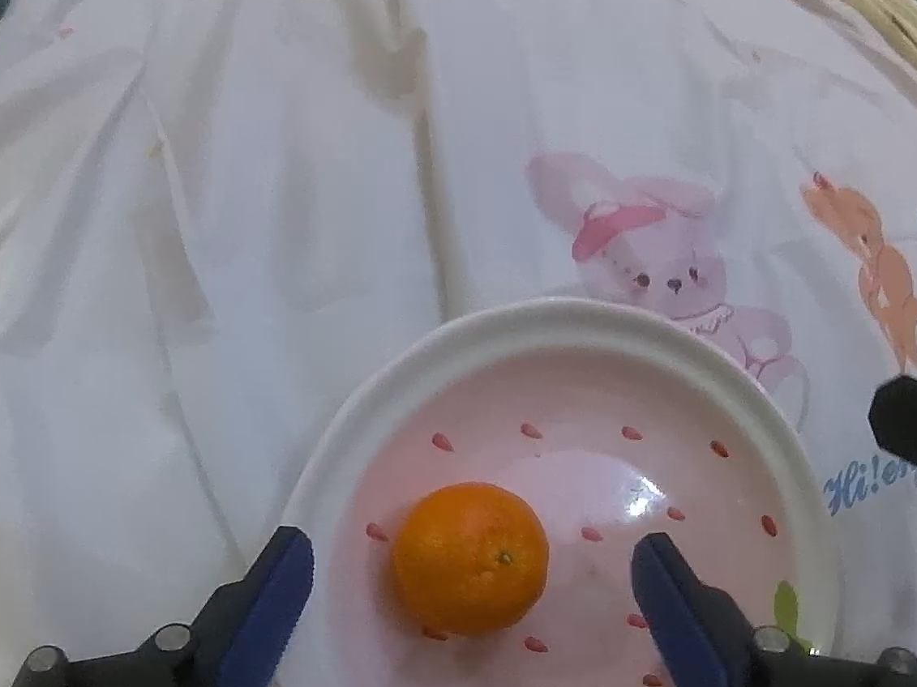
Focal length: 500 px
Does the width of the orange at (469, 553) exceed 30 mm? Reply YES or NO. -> YES
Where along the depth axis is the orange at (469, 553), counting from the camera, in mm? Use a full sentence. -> The distance between the camera and the orange at (469, 553) comes out to 129 mm.
